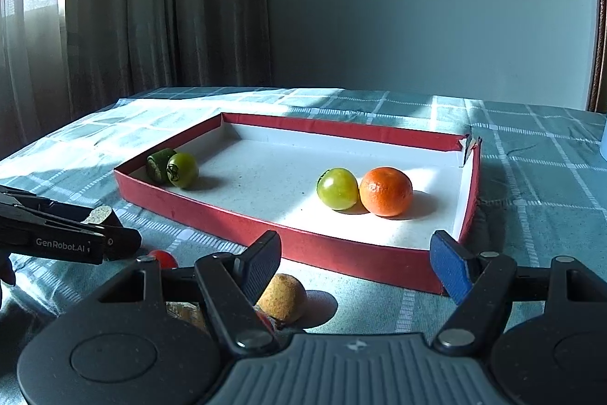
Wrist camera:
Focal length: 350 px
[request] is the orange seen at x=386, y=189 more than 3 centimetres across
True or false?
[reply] True.
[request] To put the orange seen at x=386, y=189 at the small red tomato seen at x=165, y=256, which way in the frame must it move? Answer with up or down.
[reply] Down.
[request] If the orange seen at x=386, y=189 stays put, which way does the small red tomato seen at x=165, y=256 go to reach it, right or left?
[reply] Right.
